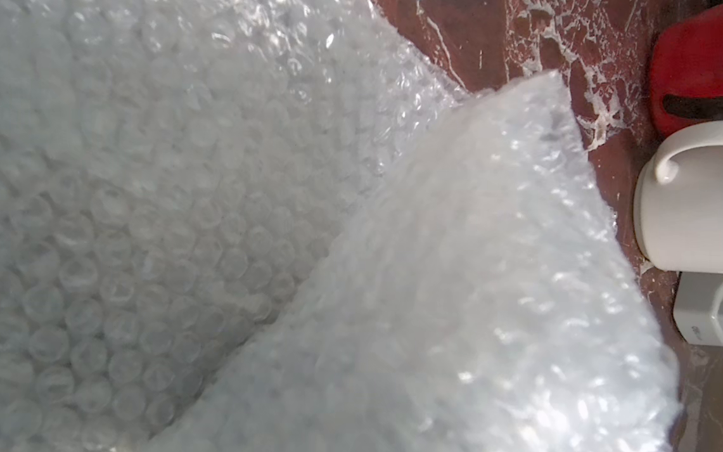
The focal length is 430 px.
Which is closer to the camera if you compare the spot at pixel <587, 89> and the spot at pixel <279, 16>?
The spot at pixel <279, 16>.
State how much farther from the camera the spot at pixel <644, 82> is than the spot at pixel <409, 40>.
About 16.2 centimetres.
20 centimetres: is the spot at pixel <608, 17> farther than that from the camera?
Yes.
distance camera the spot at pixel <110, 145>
About 10.1 centimetres.
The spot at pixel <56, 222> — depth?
About 9.5 centimetres.
